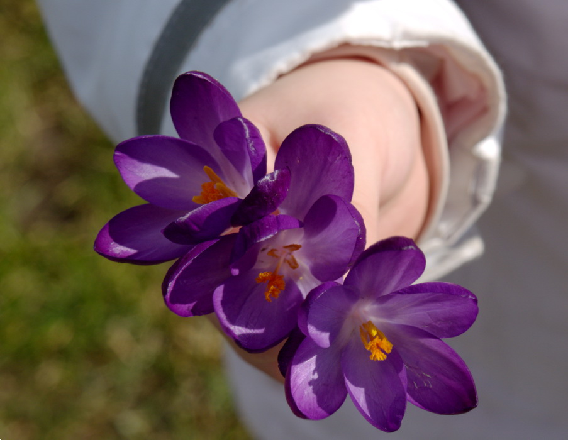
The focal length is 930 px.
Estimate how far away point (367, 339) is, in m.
0.236
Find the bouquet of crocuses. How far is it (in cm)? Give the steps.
Location: (289, 260)
Edge pixels: (135, 137), (462, 411)
Apparent size = sqrt((462 - 135)^2 + (411 - 137)^2) = 427 px
Real size ≈ 10.8 cm
Distance from the camera = focal length * real size / apparent size = 930 * 10.8 / 427 = 23.5 cm
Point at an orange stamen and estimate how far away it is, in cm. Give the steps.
Location: (274, 275)
Edge pixels: (266, 300), (290, 244)
Apparent size = sqrt((290 - 266)^2 + (300 - 244)^2) = 61 px
Real size ≈ 1.5 cm
Distance from the camera = focal length * real size / apparent size = 930 * 1.5 / 61 = 22.9 cm
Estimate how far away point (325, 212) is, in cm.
22.9
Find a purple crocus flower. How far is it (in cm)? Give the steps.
Location: (276, 247)
Edge pixels: (219, 319), (350, 155)
Apparent size = sqrt((350 - 219)^2 + (319 - 155)^2) = 210 px
Real size ≈ 5.2 cm
Distance from the camera = focal length * real size / apparent size = 930 * 5.2 / 210 = 23.0 cm
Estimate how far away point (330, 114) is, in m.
0.296
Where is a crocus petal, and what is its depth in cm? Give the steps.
Location: (163, 170)
Edge pixels: (114, 154), (221, 176)
Apparent size = sqrt((221 - 114)^2 + (176 - 154)^2) = 109 px
Real size ≈ 2.9 cm
Distance from the camera = focal length * real size / apparent size = 930 * 2.9 / 109 = 24.7 cm
